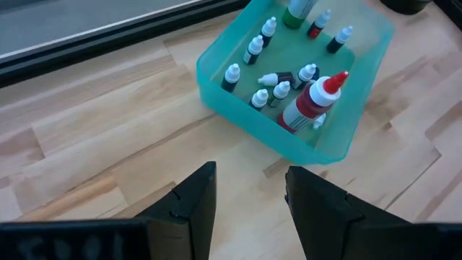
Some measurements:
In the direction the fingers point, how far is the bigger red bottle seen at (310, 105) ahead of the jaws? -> 14.2 cm from the fingertips.
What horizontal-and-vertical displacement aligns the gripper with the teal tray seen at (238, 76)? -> Jog 0.4 cm to the left and 2.2 cm up.
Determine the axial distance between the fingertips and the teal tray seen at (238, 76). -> 19.5 cm more.
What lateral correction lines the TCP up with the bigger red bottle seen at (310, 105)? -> Roughly 7.0 cm to the right.
